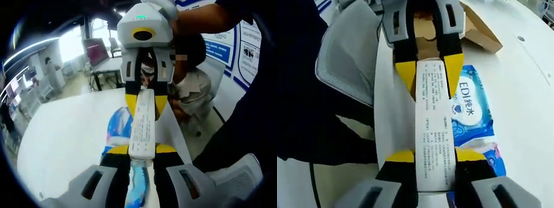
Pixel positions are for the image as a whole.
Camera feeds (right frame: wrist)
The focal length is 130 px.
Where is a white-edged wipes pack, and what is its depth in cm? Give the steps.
Location: (435, 131)
Endpoints: (415, 127), (451, 124)
Apparent size = √((451 − 415)² + (127 − 124)²) = 36 px
Physical size ≈ 2.7 cm
Distance from the camera = focal length × physical size ÷ apparent size = 130 × 2.7 ÷ 36 = 9.8 cm
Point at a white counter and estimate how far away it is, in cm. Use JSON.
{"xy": [533, 94], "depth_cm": 31.0}
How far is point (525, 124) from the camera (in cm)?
26.4
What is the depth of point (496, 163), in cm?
18.4
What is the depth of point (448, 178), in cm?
7.1
